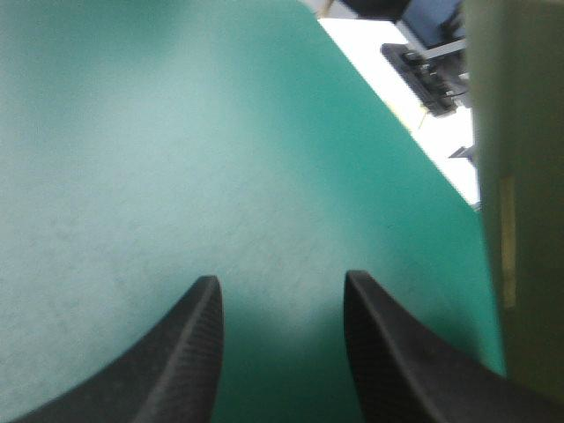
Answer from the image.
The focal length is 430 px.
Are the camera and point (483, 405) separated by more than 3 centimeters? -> yes
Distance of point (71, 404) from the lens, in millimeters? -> Close to 64 millimeters.
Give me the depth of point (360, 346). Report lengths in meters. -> Point (360, 346) sits about 0.100 meters away.
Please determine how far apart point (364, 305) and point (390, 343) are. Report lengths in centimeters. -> It's about 1.5 centimeters.
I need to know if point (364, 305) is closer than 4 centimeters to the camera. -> no
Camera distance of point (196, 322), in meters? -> Its depth is about 0.091 meters.
